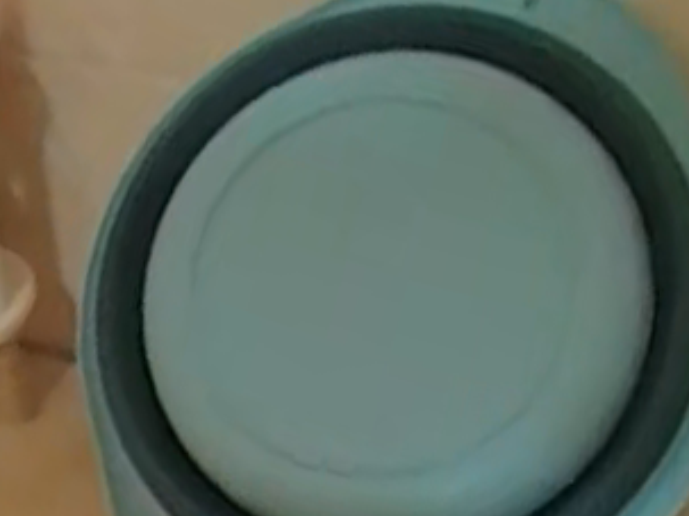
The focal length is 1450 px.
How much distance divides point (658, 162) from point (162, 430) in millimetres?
301

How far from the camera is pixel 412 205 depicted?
855mm

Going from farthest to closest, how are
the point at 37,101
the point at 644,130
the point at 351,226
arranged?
1. the point at 37,101
2. the point at 351,226
3. the point at 644,130

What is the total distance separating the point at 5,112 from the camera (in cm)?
110.4

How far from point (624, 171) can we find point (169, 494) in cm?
30.1

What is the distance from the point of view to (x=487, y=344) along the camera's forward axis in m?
0.849

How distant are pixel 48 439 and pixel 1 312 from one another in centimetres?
10.5

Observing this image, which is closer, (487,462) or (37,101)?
(487,462)

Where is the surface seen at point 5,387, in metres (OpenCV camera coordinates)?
(-0.283, 0.109, 1.192)

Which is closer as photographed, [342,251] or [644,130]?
[644,130]

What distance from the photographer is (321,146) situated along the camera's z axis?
0.846 m

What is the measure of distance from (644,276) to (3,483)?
521mm

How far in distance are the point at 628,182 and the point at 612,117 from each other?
3.7 centimetres

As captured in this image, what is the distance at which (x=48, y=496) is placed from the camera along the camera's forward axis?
3.368ft

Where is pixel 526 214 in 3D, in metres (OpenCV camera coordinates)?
(0.102, -0.024, 0.825)

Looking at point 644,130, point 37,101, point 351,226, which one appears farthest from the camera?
point 37,101

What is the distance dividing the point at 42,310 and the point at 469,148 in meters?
0.497

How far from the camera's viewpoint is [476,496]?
78.8 cm

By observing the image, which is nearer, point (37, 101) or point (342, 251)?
point (342, 251)

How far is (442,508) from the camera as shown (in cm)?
78.5

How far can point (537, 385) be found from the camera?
82.9 cm

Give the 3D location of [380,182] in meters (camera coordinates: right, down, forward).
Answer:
(0.021, -0.044, 0.853)

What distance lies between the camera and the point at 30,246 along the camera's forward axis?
113.9 cm
